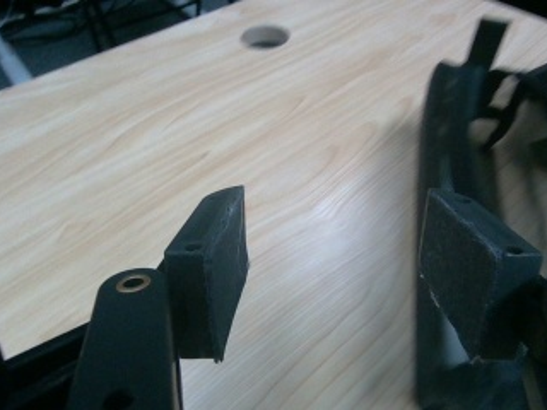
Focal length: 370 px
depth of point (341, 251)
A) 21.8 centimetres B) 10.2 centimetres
A)

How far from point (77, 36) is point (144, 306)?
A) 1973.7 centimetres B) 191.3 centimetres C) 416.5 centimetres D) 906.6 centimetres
B)

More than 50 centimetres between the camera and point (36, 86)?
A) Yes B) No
B)

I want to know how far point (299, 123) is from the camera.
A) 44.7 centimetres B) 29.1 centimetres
B)

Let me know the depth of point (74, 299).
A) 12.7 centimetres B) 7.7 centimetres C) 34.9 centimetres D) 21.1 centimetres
D)

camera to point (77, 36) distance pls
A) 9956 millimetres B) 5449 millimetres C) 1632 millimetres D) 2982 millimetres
C)

